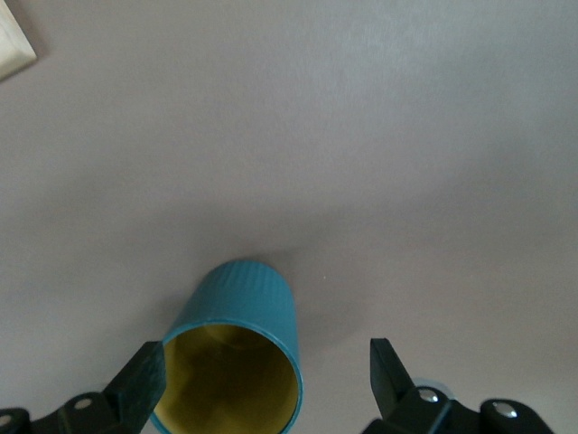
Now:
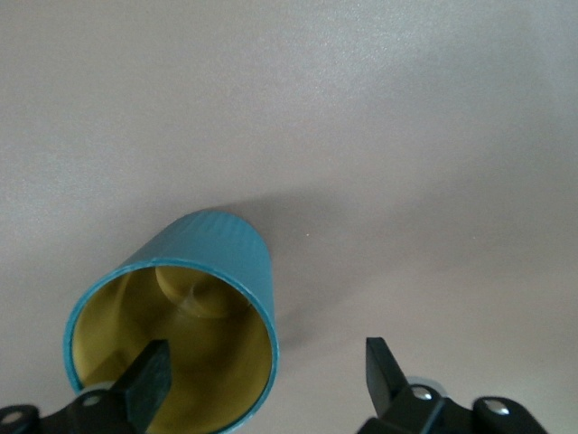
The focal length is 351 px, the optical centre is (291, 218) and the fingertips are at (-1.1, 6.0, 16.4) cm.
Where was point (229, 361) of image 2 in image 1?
[262, 389]
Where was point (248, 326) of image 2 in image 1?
[277, 358]
